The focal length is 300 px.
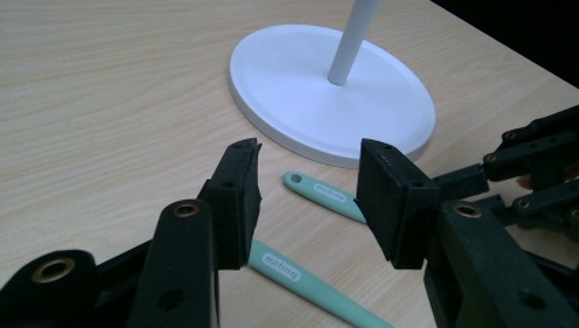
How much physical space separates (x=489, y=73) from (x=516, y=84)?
0.128 feet

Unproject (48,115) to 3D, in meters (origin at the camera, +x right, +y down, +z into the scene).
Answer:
(-0.172, -0.035, 0.210)

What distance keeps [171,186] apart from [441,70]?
0.36 meters

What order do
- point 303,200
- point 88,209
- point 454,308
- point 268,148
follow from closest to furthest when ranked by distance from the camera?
point 454,308 → point 88,209 → point 303,200 → point 268,148

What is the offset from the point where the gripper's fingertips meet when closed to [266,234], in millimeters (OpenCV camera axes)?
(-24, 43, 77)

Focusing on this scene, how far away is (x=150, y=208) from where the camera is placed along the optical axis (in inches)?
7.21

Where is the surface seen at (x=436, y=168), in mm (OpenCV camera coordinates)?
(130, 4, 262)

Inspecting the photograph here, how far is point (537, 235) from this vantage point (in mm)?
238

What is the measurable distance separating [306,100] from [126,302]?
22.6cm

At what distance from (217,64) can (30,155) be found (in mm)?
166

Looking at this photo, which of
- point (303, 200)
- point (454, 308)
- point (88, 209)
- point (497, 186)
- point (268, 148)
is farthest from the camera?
point (497, 186)

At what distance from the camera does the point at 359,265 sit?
189mm

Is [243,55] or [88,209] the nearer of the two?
[88,209]

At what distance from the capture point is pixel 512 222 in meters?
0.18

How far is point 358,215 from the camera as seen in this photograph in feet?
0.68

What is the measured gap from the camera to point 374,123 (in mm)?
267

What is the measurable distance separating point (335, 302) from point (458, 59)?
0.40 m

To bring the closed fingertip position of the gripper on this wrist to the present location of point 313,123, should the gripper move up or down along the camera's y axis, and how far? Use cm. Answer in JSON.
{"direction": "up", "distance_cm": 3.6}

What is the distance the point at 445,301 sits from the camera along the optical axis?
6.7 cm

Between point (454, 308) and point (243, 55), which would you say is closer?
point (454, 308)

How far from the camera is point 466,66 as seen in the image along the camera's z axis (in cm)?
40.8

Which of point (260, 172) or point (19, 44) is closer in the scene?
point (260, 172)

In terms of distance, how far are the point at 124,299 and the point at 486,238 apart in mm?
78

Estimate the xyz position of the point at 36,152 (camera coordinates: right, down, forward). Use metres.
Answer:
(-0.164, -0.008, 0.190)

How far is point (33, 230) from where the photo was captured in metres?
0.16

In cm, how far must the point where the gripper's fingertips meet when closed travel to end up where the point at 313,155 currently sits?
12.3

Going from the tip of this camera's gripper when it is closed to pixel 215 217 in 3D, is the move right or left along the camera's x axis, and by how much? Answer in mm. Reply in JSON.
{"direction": "left", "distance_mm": 30}
